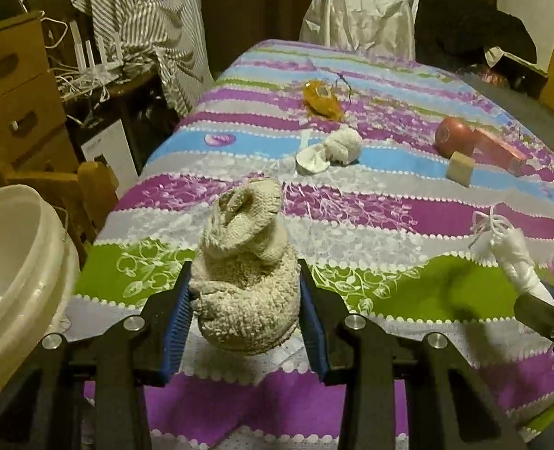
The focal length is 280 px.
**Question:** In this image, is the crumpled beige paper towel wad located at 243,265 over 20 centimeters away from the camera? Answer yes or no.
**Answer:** no

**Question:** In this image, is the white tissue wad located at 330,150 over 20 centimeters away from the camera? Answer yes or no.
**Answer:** yes

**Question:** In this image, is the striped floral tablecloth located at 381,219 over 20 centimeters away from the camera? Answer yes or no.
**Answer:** yes

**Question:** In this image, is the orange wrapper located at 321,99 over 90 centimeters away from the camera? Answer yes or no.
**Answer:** no

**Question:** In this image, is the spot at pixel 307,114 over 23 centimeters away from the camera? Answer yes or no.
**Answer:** yes

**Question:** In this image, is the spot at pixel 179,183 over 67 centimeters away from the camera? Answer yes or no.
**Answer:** no

